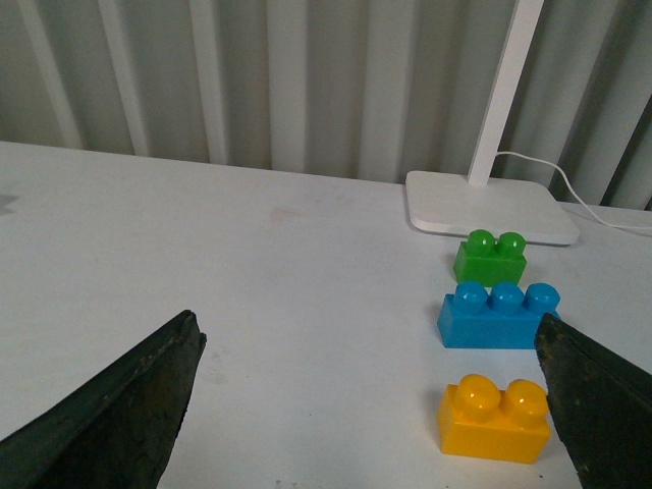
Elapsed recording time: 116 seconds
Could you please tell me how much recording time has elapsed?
116 seconds
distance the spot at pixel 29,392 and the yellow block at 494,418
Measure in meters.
0.341
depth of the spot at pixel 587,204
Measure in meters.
0.664
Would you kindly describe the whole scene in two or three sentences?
Three toy building blocks, one green, one blue and one yellow-orange, sit in a row on the right side of a white table. Behind them is a flat white base with an upright white post and a thin white cable, and a pale grey pleated curtain hangs in the background. Two dark gripper fingers reach in from the lower left and right edges.
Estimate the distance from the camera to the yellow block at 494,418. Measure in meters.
0.257
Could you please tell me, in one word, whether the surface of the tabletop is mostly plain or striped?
Plain
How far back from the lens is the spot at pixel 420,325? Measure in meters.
0.387
